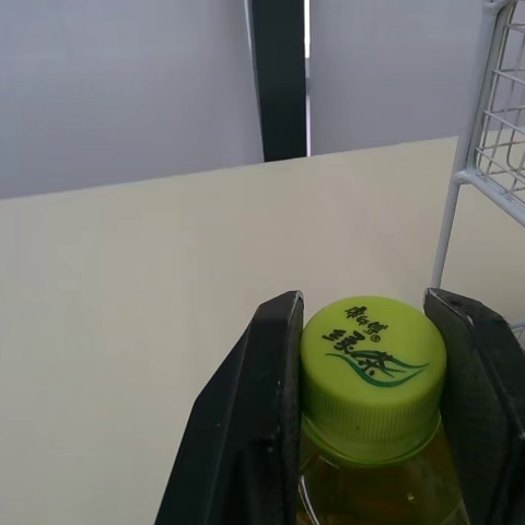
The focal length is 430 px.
teleop here, will the lime cap @ (x=372, y=350) fit between the pads at 5 cm open? -> yes
Estimate the true distance between the pale green bottle @ (x=376, y=467) and the lime cap @ (x=372, y=350). -> ~2.2 cm
